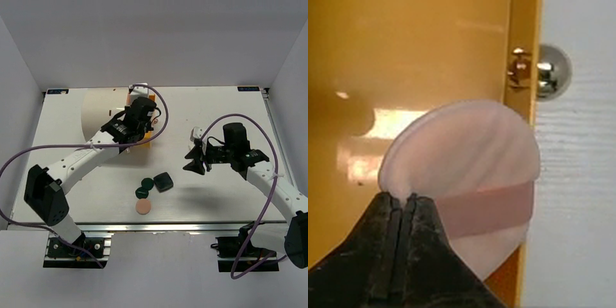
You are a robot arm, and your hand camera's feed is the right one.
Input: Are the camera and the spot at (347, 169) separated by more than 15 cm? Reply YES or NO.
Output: YES
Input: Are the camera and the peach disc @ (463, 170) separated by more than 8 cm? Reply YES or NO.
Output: YES
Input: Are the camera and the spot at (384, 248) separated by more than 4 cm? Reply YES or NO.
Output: YES
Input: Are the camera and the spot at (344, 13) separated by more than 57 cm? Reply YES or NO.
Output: NO
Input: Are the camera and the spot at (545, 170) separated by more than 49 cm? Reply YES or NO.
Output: NO
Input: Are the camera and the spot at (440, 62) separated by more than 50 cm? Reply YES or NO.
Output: NO
